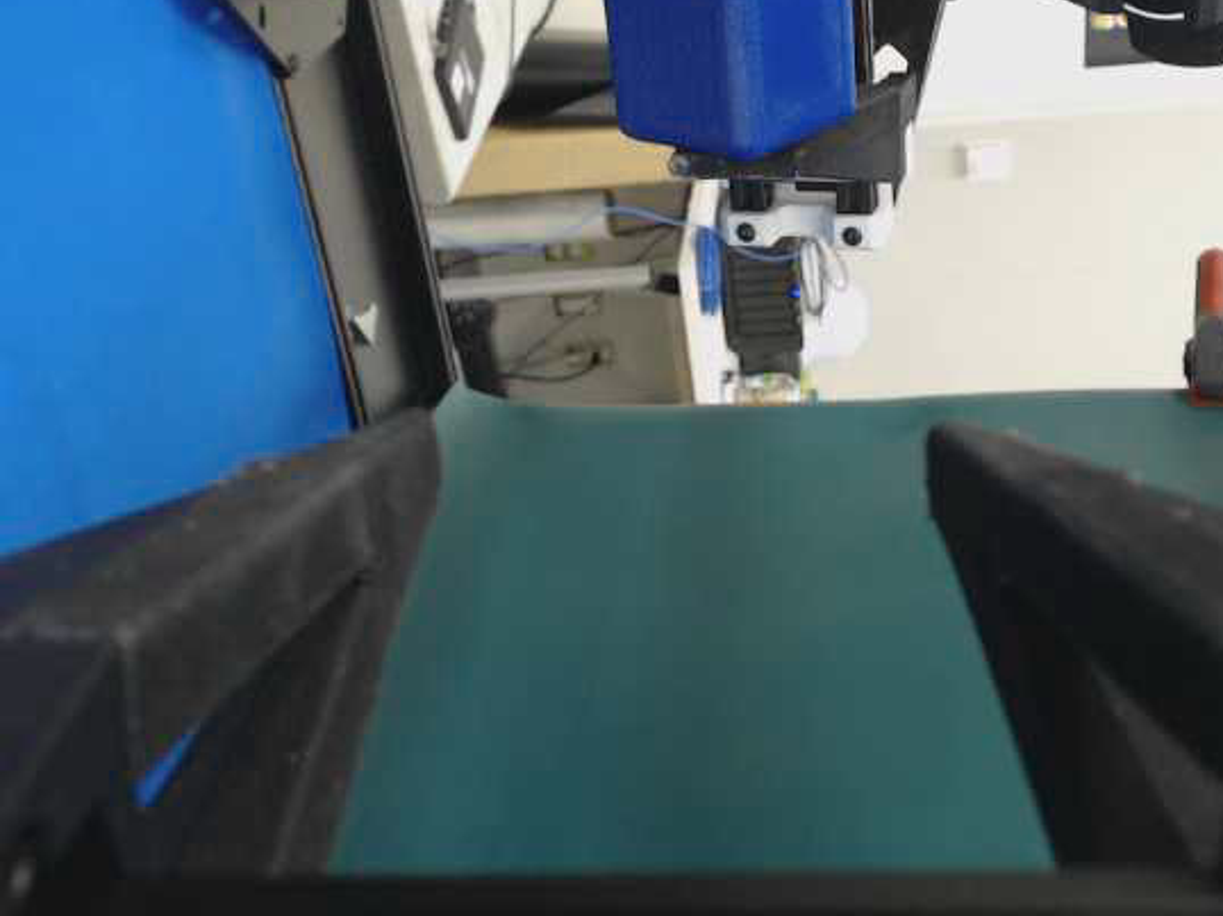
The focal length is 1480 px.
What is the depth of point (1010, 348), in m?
3.137
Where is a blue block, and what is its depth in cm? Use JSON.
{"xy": [730, 46], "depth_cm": 29.2}
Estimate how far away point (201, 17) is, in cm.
66.8
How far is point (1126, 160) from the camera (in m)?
2.959
